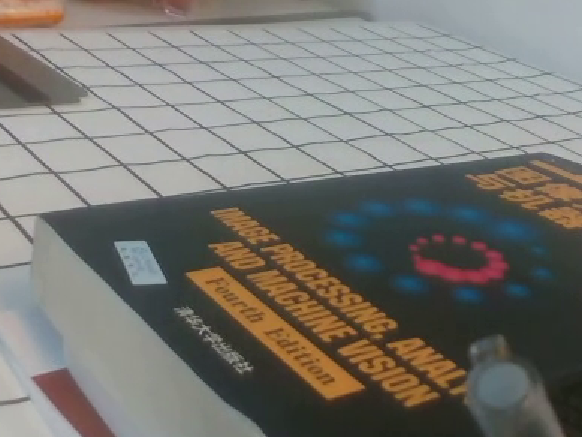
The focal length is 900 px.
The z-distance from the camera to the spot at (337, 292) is 282 mm.
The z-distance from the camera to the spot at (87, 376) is 294 mm.
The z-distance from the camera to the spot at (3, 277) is 379 mm.
